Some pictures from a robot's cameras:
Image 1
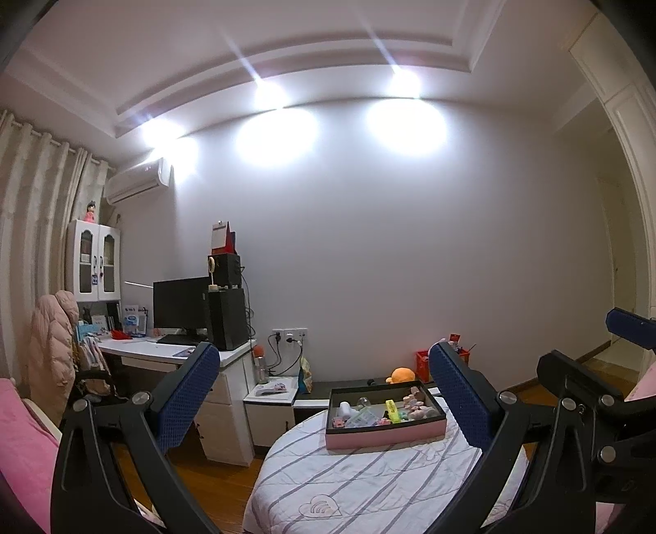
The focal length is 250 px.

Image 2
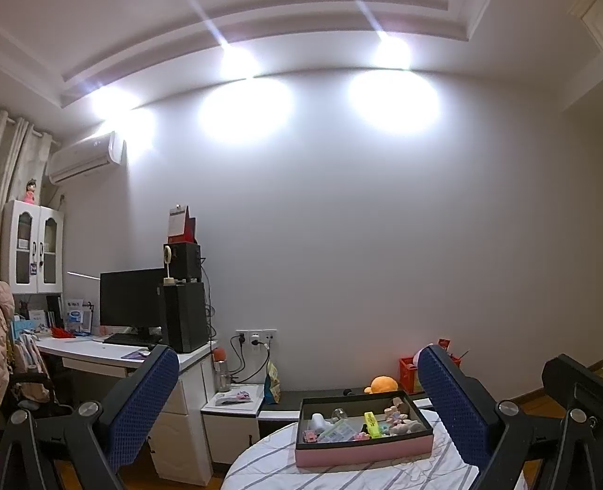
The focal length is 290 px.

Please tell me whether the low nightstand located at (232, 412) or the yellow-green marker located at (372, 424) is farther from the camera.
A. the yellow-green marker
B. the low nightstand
B
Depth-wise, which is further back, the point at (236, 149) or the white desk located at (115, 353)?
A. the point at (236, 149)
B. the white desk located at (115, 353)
A
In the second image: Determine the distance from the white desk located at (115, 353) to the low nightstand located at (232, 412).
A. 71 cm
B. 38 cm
A
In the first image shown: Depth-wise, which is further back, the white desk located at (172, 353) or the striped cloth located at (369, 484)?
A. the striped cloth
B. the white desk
B
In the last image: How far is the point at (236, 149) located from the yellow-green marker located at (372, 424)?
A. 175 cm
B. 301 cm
A
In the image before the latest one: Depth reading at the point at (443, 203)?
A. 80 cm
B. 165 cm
B
